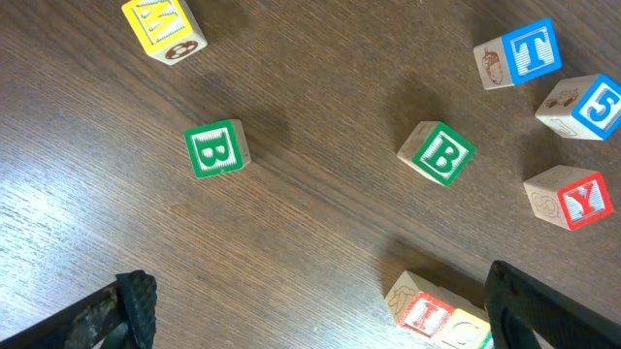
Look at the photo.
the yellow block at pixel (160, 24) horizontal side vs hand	left
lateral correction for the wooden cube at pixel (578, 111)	right
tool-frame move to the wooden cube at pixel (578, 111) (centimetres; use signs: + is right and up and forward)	(16, 2, 12)
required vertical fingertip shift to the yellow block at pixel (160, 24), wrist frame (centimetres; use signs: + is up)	7
